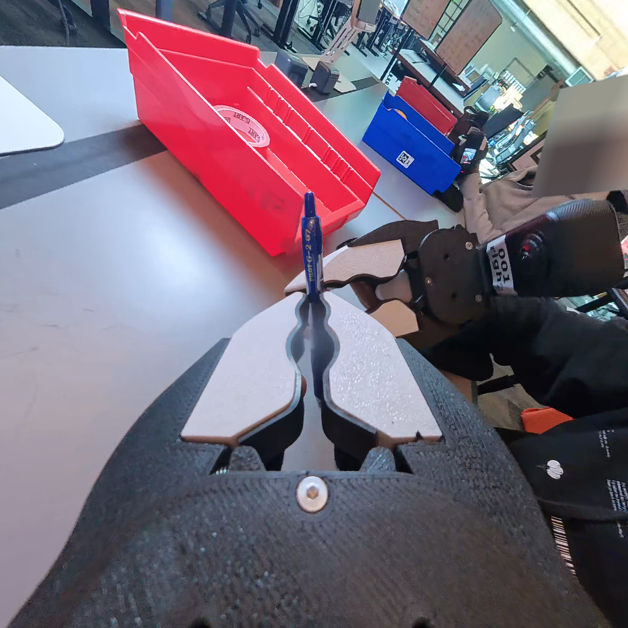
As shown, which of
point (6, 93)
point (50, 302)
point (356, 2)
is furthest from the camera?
point (356, 2)

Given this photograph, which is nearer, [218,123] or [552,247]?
[552,247]

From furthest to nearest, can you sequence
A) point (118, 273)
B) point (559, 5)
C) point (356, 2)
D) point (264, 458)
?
point (559, 5), point (356, 2), point (118, 273), point (264, 458)

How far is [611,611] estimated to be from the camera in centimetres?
21.5

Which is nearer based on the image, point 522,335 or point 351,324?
point 351,324

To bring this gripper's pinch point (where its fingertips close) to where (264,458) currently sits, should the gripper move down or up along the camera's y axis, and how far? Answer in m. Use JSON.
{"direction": "down", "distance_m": 0.049}

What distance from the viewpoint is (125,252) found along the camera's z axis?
0.840ft

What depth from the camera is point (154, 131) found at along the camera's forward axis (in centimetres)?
34.7

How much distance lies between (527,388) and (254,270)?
1.467 feet

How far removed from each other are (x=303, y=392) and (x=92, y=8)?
2603mm

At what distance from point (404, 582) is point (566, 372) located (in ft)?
1.469

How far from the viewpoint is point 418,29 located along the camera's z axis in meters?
1.724

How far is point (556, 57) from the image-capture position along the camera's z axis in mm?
4051

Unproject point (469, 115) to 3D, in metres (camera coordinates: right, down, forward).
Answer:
(0.655, -0.837, 1.110)

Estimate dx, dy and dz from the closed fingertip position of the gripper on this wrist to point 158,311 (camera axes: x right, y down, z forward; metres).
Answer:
(-0.144, 0.007, 0.099)

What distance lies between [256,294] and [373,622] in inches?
11.34

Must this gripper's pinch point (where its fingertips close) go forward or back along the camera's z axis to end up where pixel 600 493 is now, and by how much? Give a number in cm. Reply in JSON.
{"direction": "forward", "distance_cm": 11.2}

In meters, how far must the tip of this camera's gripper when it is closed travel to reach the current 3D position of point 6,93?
0.409

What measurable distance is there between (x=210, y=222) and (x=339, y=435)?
32.4 cm

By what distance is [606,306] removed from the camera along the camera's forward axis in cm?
69.6

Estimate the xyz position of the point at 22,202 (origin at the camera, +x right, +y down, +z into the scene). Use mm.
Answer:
(-257, -98, 233)

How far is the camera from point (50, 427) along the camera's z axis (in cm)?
17.3

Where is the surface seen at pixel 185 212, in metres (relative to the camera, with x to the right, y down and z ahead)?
(-0.154, -0.121, 0.316)

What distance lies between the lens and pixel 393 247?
0.194m

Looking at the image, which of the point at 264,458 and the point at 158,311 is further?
the point at 158,311

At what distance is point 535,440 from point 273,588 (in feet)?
1.407

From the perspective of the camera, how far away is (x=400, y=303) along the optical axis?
0.195m
